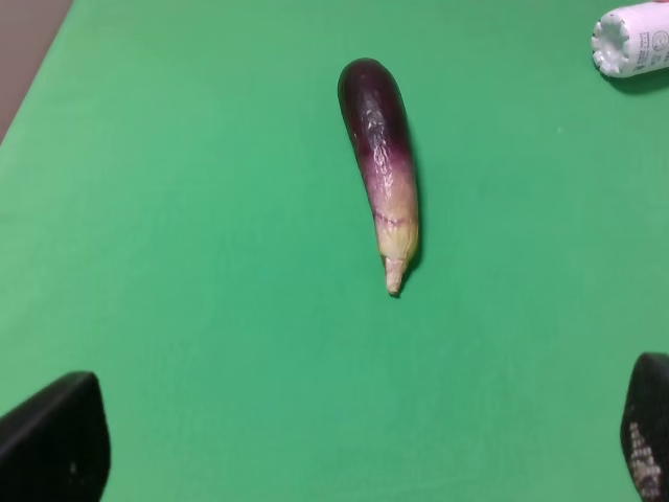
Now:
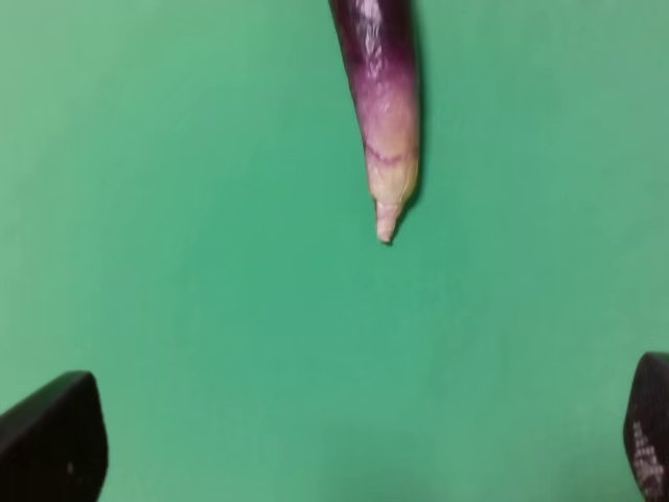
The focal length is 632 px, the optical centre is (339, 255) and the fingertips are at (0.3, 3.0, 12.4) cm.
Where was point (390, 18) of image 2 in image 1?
[391, 123]
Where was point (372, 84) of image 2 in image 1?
[379, 166]
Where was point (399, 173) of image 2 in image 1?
[403, 232]
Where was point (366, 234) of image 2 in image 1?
[377, 289]
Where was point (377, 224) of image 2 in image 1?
[386, 277]
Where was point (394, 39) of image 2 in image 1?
[395, 136]
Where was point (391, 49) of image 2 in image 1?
[393, 144]
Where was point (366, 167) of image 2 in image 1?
[375, 231]
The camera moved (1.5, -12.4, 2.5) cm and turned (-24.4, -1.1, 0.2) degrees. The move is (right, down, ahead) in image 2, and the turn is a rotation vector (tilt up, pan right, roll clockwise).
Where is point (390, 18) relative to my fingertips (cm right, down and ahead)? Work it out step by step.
In image 1: (391, 123)
Lens distortion: small
With the camera's turn undone = (391, 123) rotated by (24.4, 1.1, -0.2) degrees = (415, -208)
Parallax in y = -208 - 18 = -226 px
Pixels from centre = -208 - 255 = -463 px
Depth = (focal length * move down - pixels from centre * move ahead) / parallax = (632 * (-12.4) - (-463) * 2.5) / (-226) = (-7836.8 - (-1157.5)) / (-226) = -6679.3 / (-226) = 29.6 cm
Right of the camera = (x - centre x) * depth / focal length = (390 - 339) * 29.6 / 632 = 2.4 cm
Down from the camera = (y - centre y) * depth / focal length = (18 - 255) * 29.6 / 632 = -11.1 cm
From the fingertips = (right, down, depth) - fingertips = (2.4, -11.1, 29.6) - (0.3, 3.0, 12.4) = (2.1, -14.1, 17.2) cm
Between the fingers? no
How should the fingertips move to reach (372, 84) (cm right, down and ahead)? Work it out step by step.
In image 1: (379, 166)
Lens distortion: small
With the camera's turn undone = (379, 166) rotated by (24.4, 1.1, -0.2) degrees = (398, -147)
Parallax in y = -147 - 84 = -231 px
Pixels from centre = -147 - 255 = -402 px
Depth = (focal length * move down - pixels from centre * move ahead) / parallax = (632 * (-12.4) - (-402) * 2.5) / (-231) = (-7836.8 - (-1005)) / (-231) = -6831.8 / (-231) = 29.6 cm
Right of the camera = (x - centre x) * depth / focal length = (372 - 339) * 29.6 / 632 = 1.5 cm
Down from the camera = (y - centre y) * depth / focal length = (84 - 255) * 29.6 / 632 = -8.0 cm
From the fingertips = (right, down, depth) - fingertips = (1.5, -8.0, 29.6) - (0.3, 3.0, 12.4) = (1.2, -11.0, 17.2) cm
Between the fingers? no
